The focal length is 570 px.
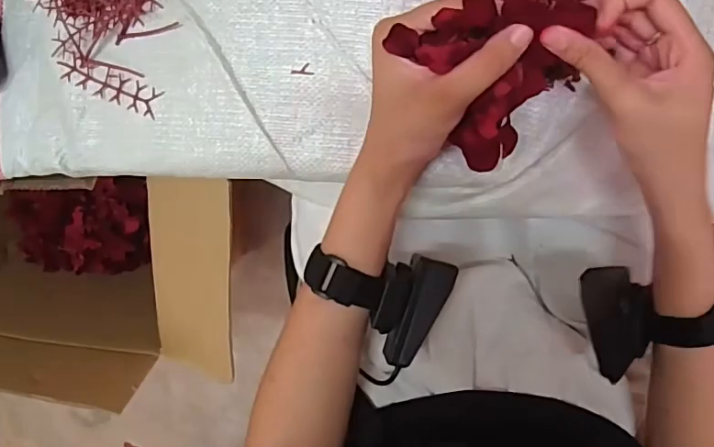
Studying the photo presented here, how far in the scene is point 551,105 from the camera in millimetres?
358

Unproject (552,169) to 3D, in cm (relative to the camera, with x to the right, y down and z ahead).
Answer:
(12.5, -3.8, 35.1)

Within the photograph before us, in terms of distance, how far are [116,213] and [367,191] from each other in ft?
2.280

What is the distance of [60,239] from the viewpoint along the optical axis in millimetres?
922

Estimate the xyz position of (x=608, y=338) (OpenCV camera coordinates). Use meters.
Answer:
(0.156, 0.069, 0.321)

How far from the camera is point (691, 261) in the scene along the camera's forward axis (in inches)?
10.88

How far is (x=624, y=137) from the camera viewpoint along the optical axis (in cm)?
26.4

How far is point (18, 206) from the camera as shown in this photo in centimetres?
102.6

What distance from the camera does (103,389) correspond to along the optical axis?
635 mm

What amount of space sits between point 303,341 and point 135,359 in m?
0.454

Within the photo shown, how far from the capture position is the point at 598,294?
323 mm

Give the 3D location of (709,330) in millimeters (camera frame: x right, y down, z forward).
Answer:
(207, 57, 282)

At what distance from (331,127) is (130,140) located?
0.148m

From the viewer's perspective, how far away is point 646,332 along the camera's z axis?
303 mm

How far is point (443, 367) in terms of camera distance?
1.278 feet
